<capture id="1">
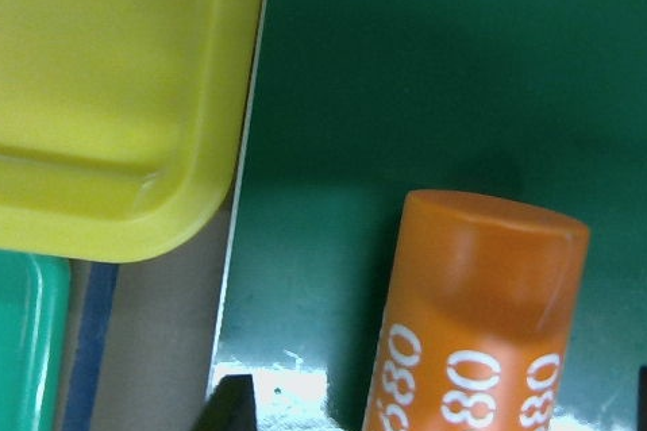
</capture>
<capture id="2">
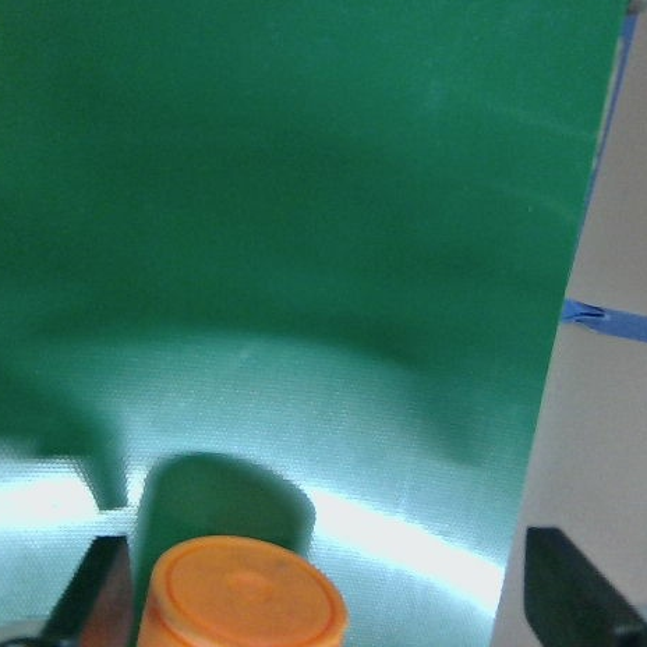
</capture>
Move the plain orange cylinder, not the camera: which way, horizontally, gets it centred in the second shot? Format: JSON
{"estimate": "right"}
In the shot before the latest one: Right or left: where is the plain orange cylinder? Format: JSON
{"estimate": "right"}
